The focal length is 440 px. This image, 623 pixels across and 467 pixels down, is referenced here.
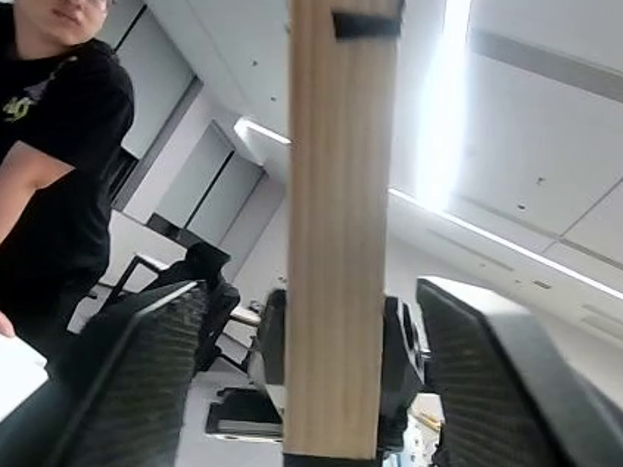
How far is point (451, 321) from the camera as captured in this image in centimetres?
8.1

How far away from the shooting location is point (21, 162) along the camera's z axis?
2.898 feet

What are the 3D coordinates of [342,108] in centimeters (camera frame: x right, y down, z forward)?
(0.7, -3.0, 11.1)

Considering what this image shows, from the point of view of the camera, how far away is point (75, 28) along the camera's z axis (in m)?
0.88

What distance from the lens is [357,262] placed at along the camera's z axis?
0.371 feet

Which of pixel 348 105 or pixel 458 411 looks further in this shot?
pixel 348 105

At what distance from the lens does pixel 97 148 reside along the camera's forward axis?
3.104ft

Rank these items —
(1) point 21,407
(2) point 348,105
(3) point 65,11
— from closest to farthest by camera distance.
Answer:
(1) point 21,407 < (2) point 348,105 < (3) point 65,11

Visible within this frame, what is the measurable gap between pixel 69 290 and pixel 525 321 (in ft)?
4.22

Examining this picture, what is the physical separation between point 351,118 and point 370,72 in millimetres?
11

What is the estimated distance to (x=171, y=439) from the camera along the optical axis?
7.9 centimetres

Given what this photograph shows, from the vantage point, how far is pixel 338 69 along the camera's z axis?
11.0cm

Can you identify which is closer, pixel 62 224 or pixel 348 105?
pixel 348 105

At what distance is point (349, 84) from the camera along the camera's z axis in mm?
109

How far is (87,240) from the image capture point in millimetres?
1128

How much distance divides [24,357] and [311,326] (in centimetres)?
85.1

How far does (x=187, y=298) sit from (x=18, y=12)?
3.453 ft

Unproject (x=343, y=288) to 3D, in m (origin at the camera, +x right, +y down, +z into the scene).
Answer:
(0.009, 0.015, 0.119)

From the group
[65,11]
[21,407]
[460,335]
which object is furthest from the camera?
[65,11]

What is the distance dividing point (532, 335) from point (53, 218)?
1155mm

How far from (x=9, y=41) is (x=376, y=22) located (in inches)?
43.03

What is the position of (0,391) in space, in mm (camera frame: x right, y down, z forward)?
(-450, 228, 624)
